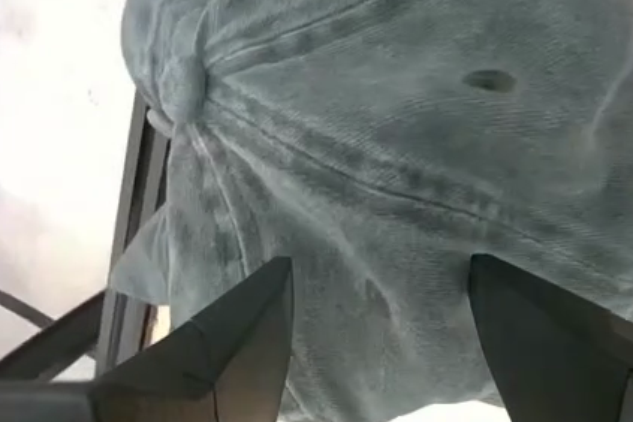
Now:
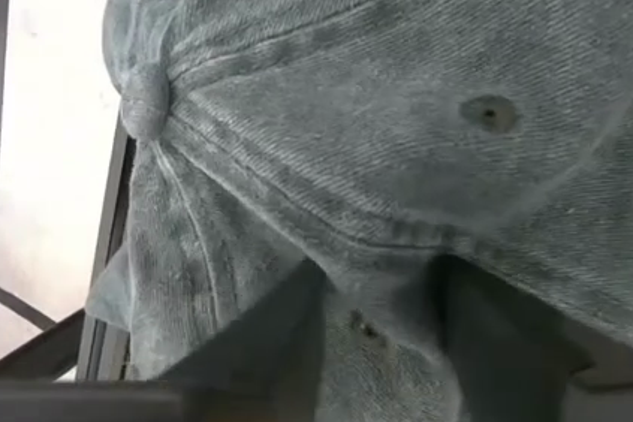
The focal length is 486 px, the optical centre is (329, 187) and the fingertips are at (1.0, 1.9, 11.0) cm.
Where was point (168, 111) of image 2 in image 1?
[204, 95]
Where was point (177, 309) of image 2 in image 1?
[212, 275]
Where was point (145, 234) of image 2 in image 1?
[182, 209]
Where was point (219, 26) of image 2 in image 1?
[249, 20]
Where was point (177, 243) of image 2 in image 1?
[211, 216]
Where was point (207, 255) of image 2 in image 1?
[237, 226]
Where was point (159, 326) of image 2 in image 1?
[197, 291]
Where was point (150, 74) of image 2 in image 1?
[188, 63]
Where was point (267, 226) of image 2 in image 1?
[290, 196]
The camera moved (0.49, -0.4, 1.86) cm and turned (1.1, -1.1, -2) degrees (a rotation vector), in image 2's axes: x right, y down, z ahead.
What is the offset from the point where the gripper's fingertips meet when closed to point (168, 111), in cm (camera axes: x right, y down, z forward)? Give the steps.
Same point in image 1: (204, 95)
Lens distortion: small
Without the rotation = (204, 95) rotated by (-1.1, 1.1, 2) degrees = (217, 101)
Shift in x = 217 − 168 = 49 px
Pixels from centre = 217 − 329 = -112 px
Depth = (focal length × move right − pixels from centre × move ahead) ÷ shift = (486 × 0.49 − (-112) × 1.86) ÷ 49 = (238.14 − (-208.32)) ÷ 49 = 446.46 ÷ 49 = 9.1 cm
Right of the camera = (x − centre x) × depth ÷ focal length = (168 − 329) × 9.1 ÷ 486 = -3.0 cm
Down from the camera = (y − centre y) × depth ÷ focal length = (111 − 187) × 9.1 ÷ 486 = -1.4 cm
From the fingertips = (right, down, depth) − fingertips = (-3.0, -1.4, 9.1) − (1.0, 1.9, 11.0) = (-4.0, -3.3, -1.9) cm
If I closed now, would that point be between the fingertips? no
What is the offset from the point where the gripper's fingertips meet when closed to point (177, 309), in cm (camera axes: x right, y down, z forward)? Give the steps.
Same point in image 1: (212, 275)
Lens distortion: small
Without the rotation = (212, 275) rotated by (-1.1, 1.1, 2) degrees = (218, 280)
Shift in x = 218 − 177 = 41 px
Pixels from centre = 218 − 329 = -111 px
Depth = (focal length × move right − pixels from centre × move ahead) ÷ shift = (486 × 0.49 − (-111) × 1.86) ÷ 41 = (238.14 − (-206.46)) ÷ 41 = 444.6 ÷ 41 = 10.8 cm
Right of the camera = (x − centre x) × depth ÷ focal length = (177 − 329) × 10.8 ÷ 486 = -3.4 cm
Down from the camera = (y − centre y) × depth ÷ focal length = (309 − 187) × 10.8 ÷ 486 = 2.7 cm
From the fingertips = (right, down, depth) − fingertips = (-3.4, 2.7, 10.8) − (1.0, 1.9, 11.0) = (-4.4, 0.8, -0.2) cm
If I closed now, would that point be between the fingertips? maybe
